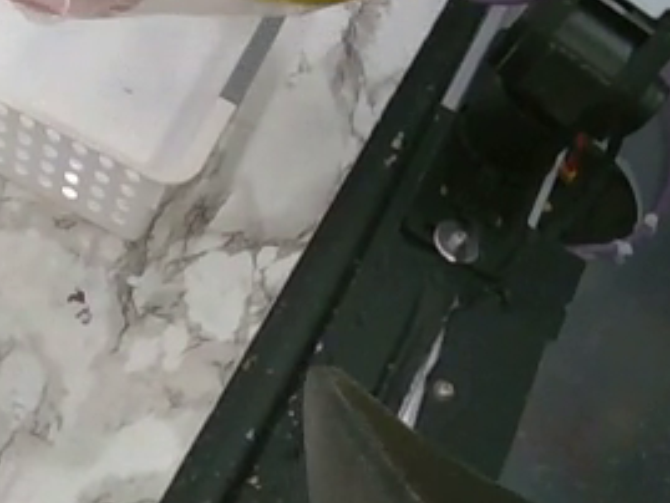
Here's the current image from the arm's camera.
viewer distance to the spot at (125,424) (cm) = 49.2
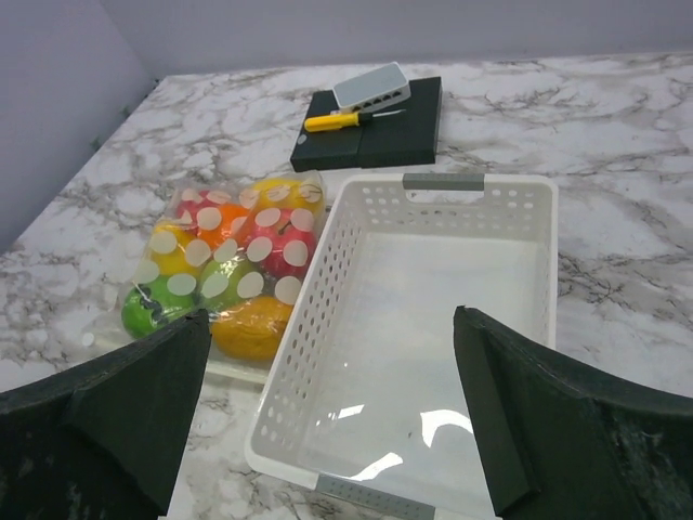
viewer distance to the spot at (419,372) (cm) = 39.4
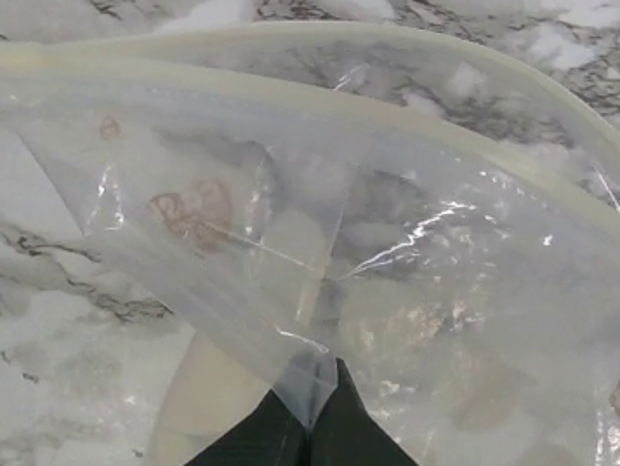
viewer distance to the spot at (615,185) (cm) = 28.9
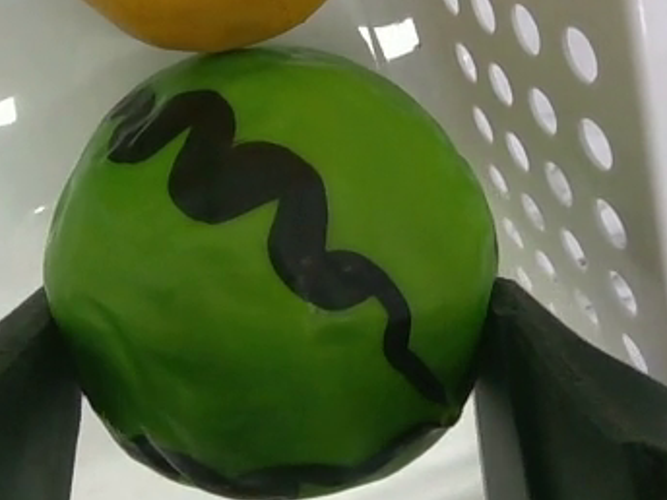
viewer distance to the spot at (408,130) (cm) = 11.2
